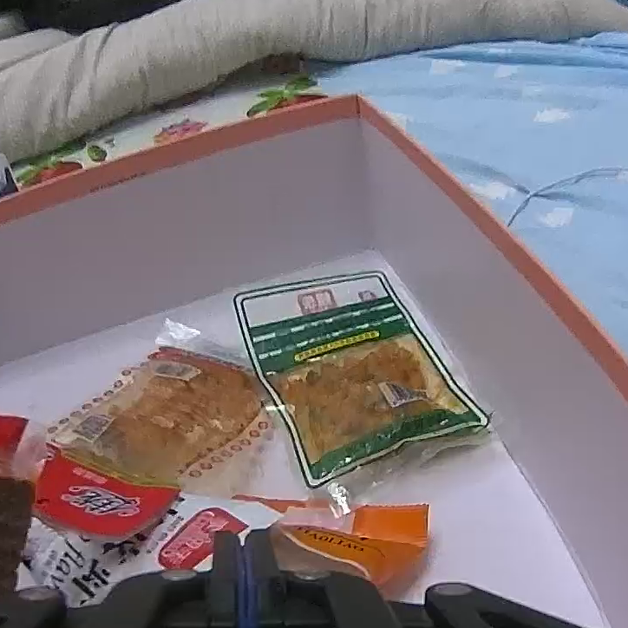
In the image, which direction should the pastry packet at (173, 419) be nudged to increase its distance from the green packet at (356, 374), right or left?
Left.

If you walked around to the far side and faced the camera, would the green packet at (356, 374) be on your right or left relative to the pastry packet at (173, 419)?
Left.

